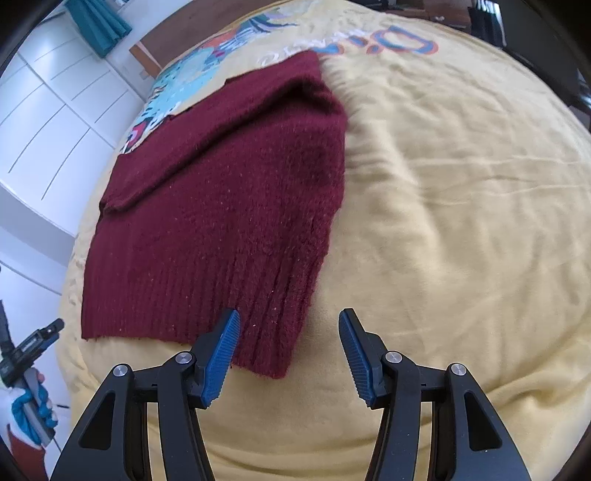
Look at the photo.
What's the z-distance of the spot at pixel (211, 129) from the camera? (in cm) around 25.2cm
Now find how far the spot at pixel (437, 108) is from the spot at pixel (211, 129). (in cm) around 26.7cm
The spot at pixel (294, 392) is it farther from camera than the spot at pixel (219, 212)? no
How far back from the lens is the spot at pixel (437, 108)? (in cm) around 16.2cm
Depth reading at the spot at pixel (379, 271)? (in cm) around 14.0cm
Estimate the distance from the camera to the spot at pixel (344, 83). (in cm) around 22.6cm
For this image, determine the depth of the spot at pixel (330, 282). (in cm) around 15.0cm
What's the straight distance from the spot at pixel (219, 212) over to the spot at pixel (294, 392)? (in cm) around 16.4cm
